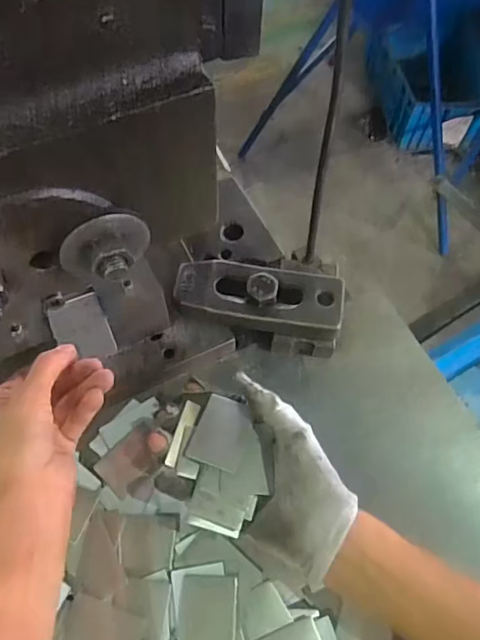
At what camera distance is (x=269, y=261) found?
479 mm

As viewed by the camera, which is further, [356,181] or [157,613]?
[356,181]

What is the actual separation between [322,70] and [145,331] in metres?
1.515

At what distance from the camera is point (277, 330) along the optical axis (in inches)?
16.21

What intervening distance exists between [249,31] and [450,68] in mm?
1602

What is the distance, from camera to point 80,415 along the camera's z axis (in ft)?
1.076

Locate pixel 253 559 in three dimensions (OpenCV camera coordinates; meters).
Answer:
(0.009, 0.158, 0.340)

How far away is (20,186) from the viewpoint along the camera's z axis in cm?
18.5

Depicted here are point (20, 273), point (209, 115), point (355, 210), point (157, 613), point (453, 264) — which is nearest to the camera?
point (209, 115)

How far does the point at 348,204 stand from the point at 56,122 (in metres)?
1.502

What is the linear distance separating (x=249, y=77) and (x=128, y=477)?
175.0 centimetres

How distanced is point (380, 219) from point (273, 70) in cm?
69.2

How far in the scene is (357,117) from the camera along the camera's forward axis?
1.697 metres

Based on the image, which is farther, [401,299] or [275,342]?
[401,299]

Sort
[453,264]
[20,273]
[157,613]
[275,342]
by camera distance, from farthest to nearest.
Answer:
[453,264] > [275,342] > [157,613] > [20,273]

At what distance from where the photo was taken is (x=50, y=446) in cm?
29.3

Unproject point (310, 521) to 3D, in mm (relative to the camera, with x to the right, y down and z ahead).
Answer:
(41, 116, 298)

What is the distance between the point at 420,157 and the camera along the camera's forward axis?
1567 millimetres

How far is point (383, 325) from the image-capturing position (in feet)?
1.431

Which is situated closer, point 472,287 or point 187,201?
point 187,201

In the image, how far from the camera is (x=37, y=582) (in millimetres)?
255

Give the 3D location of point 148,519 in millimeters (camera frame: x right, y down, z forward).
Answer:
(-63, 137, 356)

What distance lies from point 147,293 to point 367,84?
1.590 meters
